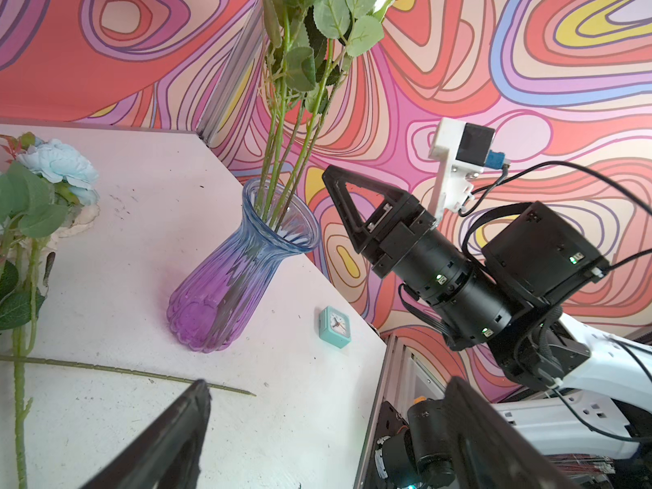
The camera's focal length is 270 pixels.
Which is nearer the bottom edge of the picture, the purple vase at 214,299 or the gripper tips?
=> the gripper tips
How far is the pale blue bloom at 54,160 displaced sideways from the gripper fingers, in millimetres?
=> 285 millimetres left
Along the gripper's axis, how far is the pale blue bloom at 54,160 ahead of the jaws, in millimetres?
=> 238 millimetres
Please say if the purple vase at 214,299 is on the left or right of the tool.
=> left
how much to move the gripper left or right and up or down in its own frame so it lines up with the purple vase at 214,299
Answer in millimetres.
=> 128 millimetres left, 118 millimetres down
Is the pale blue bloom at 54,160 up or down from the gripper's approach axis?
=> up
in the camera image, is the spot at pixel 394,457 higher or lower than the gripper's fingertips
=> lower
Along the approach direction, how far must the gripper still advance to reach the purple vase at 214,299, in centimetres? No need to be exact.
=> 20 centimetres
